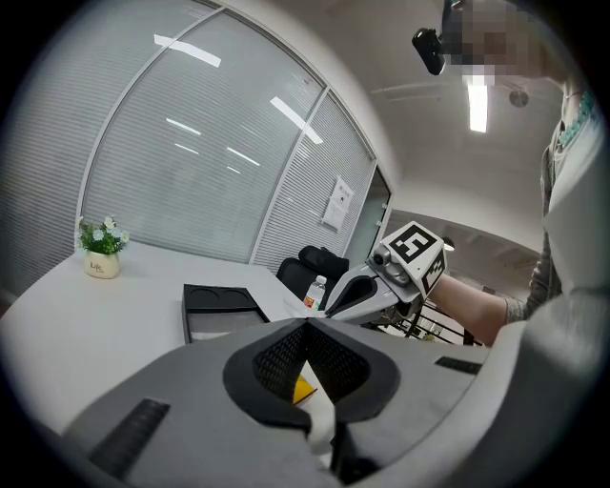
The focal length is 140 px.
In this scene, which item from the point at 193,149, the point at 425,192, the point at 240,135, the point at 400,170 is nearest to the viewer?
the point at 193,149

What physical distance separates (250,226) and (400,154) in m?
2.927

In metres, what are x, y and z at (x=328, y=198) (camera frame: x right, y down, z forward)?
(0.217, -0.456, 1.359)

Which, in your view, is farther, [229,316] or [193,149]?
[193,149]

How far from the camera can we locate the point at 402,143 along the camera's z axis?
6.932ft

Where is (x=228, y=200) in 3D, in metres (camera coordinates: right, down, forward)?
(-0.480, -0.276, 0.804)

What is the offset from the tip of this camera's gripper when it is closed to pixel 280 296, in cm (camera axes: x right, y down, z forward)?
(-13.5, 20.7, 58.1)

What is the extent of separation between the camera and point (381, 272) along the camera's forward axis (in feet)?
0.681

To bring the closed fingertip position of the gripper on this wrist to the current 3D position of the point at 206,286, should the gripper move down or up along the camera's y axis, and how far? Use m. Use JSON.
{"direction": "down", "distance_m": 0.072}

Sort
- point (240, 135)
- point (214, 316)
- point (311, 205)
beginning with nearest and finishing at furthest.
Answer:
point (214, 316), point (240, 135), point (311, 205)

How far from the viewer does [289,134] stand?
90.4 cm

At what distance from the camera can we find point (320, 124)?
3.397ft

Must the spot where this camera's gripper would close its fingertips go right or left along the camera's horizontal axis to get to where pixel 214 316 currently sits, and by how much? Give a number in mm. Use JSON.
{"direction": "left", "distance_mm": 229}

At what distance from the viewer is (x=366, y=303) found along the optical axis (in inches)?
7.12

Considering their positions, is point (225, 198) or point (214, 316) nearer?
point (214, 316)

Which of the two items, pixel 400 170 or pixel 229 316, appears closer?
pixel 229 316

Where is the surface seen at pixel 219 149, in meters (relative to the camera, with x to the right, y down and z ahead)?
(-0.501, -0.558, 0.668)

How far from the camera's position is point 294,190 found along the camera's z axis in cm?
109.5

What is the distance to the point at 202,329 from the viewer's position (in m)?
0.240

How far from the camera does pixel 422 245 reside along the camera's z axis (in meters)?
0.164

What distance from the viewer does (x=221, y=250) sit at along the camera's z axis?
863mm

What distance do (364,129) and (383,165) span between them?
0.685m

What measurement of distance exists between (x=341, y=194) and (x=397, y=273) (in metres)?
1.409

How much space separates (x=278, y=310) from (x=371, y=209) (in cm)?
247.7

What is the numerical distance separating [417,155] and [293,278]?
3451 millimetres

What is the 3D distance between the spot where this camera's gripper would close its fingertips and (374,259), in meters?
0.153

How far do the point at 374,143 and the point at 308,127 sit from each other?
1.131 m
